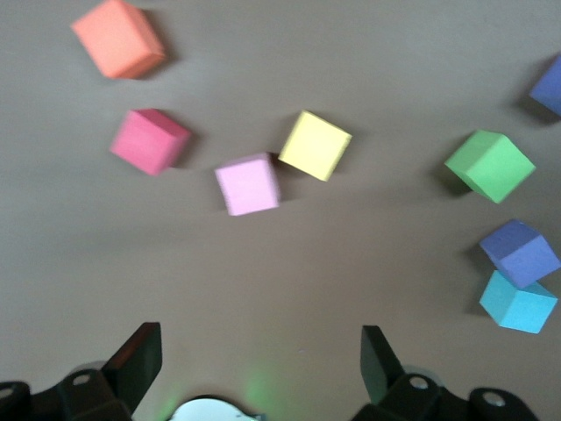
The planar move that aligns the end effector with the green block at <489, 164> is 25.6 cm to the right and 10.0 cm up.
Measured at the fingertips, my distance to the pink block at <151, 140> is 32.7 cm.
Distance from the fingertips to the yellow block at <316, 144>: 28.5 cm.
